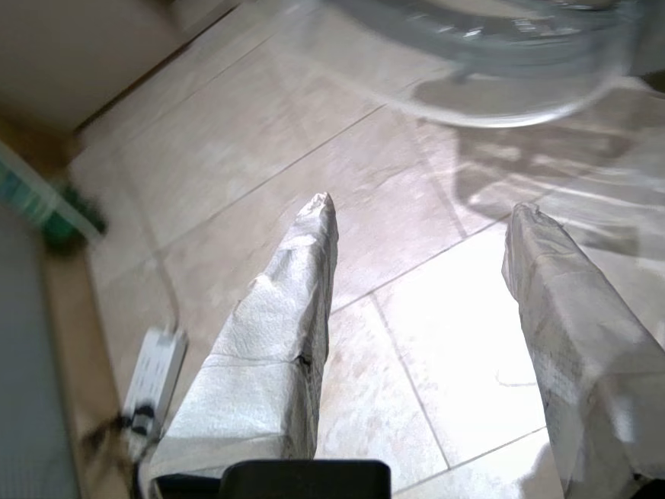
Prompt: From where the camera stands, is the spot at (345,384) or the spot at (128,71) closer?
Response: spot at (345,384)

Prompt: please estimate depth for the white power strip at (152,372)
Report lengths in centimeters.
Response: 107.3

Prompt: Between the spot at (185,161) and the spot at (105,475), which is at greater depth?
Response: spot at (185,161)

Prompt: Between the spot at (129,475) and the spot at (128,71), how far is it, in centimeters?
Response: 91.8

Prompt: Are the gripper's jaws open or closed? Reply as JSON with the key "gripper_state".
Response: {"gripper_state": "open"}

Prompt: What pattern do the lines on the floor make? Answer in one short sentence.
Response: The lines form a grid of rectangular tiles.

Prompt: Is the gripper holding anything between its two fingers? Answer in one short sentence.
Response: No, there is nothing between the gripper's fingers.

